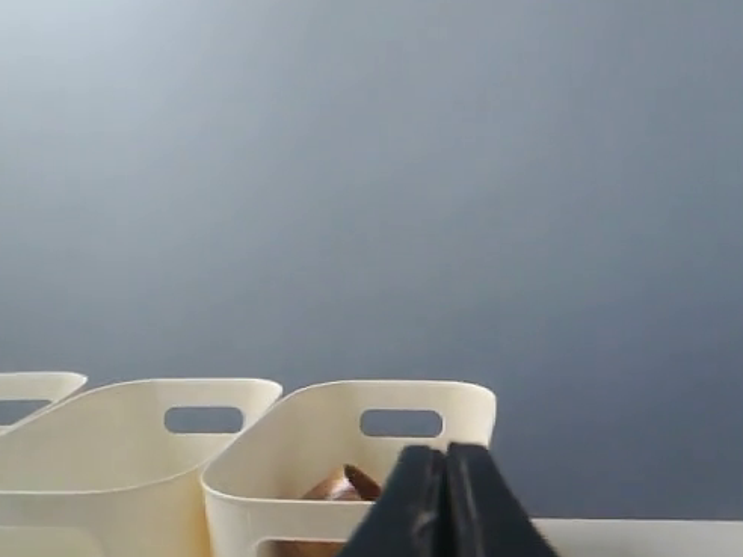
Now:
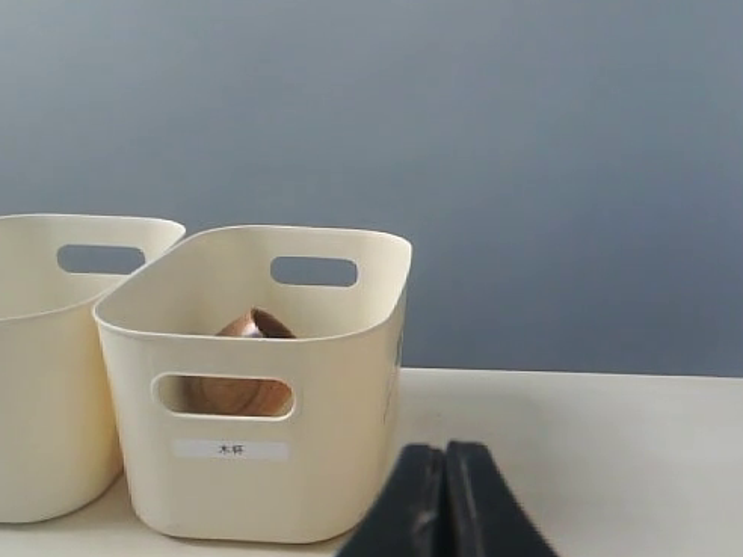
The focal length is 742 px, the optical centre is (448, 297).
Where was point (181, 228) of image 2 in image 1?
[278, 387]
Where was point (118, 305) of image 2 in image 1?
[222, 470]
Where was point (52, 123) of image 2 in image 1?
[161, 291]
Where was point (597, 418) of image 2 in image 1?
out of view
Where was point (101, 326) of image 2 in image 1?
[207, 493]
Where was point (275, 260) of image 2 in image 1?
[364, 413]
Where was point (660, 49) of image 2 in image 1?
[727, 190]
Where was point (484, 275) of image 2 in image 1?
[567, 416]
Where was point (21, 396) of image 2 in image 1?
out of view
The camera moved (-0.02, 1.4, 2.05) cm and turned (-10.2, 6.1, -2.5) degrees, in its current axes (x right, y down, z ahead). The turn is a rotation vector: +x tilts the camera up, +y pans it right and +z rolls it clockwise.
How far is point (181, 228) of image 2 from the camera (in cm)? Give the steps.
In image 1: (278, 387)
Lens distortion: small
Corrected for the turn = (278, 387) rotated by (10.2, -6.1, 2.5) degrees = (192, 246)
Shift in y = 246 - 228 = 18 px
Pixels from centre = 246 - 297 = -51 px
Depth = (focal length · move down - pixels from centre · move ahead) / shift = (742 · 1.4 - (-51) · 2.05) / 18 = (1038.8 - (-104.55)) / 18 = 1143.35 / 18 = 63.5 cm
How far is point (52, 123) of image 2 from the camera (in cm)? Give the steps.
In image 1: (161, 291)
Lens distortion: small
Corrected for the turn = (161, 291) rotated by (10.2, -6.1, 2.5) degrees = (63, 138)
Shift in y = 138 - 123 = 15 px
Pixels from centre = 138 - 297 = -159 px
Depth = (focal length · move down - pixels from centre · move ahead) / shift = (742 · 1.4 - (-159) · 2.05) / 15 = (1038.8 - (-325.95)) / 15 = 1364.75 / 15 = 91.0 cm
